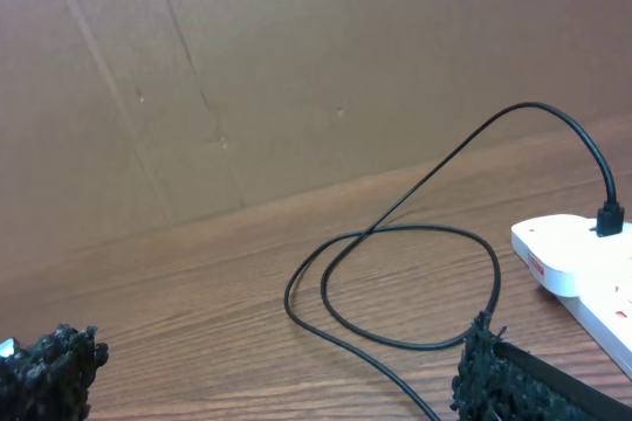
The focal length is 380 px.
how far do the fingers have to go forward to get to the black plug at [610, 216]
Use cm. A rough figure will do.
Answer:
16
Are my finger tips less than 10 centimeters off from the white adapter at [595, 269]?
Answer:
Nope.
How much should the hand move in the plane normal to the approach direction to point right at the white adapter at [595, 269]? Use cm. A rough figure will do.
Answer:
22 to the right / 7 down
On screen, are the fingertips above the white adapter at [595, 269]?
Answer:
Nope.
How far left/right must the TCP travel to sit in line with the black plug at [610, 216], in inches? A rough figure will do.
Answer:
9 to the right
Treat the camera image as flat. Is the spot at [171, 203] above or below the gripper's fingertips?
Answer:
Above.
